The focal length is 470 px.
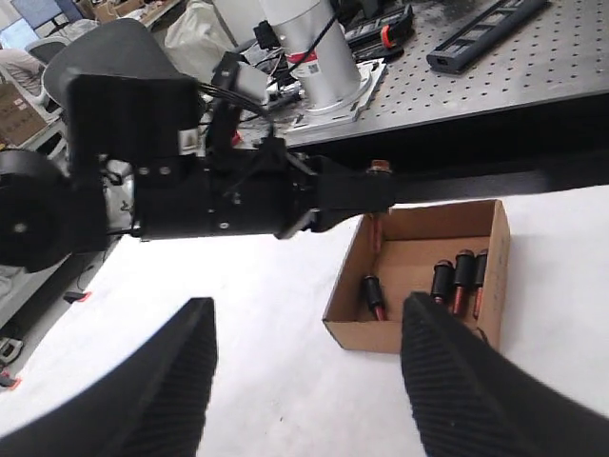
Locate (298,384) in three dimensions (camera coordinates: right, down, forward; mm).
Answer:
(-8, 170, 453)

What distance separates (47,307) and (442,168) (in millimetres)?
2237

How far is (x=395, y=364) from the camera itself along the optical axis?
0.331ft

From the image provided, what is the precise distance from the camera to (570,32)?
612 mm

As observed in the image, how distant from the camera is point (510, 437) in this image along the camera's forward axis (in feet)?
0.229

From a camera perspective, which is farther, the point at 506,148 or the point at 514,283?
the point at 506,148

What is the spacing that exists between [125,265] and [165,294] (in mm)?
141

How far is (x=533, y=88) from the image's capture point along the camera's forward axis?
558 mm

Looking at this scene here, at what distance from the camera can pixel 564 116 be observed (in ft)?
1.796

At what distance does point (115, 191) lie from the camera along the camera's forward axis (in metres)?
0.319

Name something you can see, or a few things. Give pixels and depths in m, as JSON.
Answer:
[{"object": "open cardboard box", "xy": [354, 303], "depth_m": 0.485}, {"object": "black tray", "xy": [485, 34], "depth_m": 0.680}]

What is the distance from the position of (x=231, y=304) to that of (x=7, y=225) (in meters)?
0.315

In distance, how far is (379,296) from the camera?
46.5cm

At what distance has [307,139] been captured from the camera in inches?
26.63

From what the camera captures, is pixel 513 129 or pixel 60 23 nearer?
pixel 513 129

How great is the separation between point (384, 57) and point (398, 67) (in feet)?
0.158

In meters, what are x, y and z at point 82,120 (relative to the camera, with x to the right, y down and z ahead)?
(-0.142, -0.056, 0.297)
